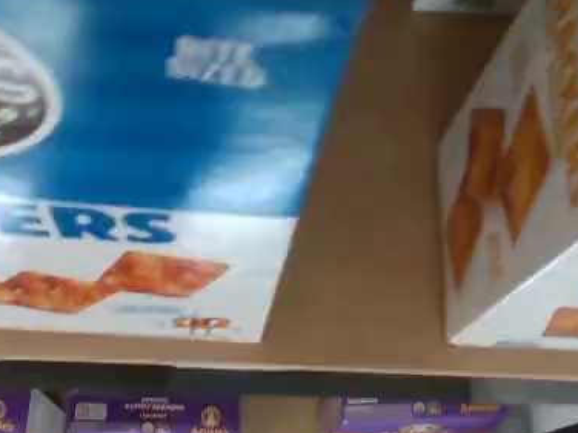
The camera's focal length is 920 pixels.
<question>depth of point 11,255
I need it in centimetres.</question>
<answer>about 22.0 cm</answer>
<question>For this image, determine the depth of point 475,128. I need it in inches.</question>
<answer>about 11.3 in</answer>
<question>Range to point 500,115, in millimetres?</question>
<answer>about 261 mm</answer>
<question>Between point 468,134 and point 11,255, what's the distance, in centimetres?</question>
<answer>about 14.7 cm</answer>
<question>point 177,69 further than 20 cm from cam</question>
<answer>no</answer>
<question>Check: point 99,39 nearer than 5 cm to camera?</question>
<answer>no</answer>
